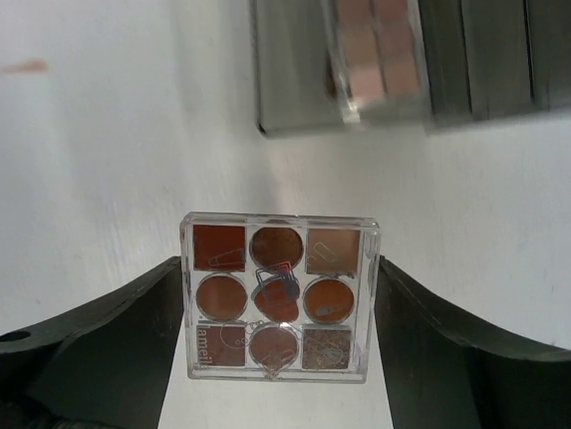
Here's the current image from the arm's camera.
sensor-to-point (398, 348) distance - 0.111 metres
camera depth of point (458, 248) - 0.320 metres
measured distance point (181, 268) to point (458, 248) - 0.257 metres
